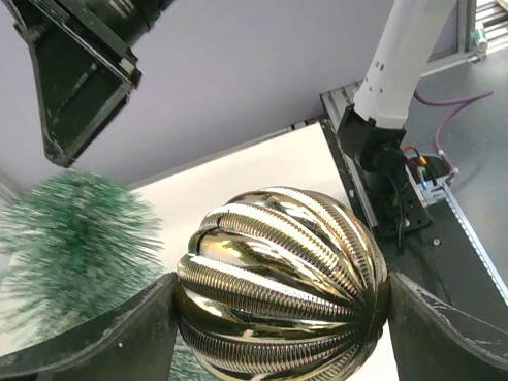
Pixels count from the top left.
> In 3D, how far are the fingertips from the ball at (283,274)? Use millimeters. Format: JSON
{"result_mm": 29}
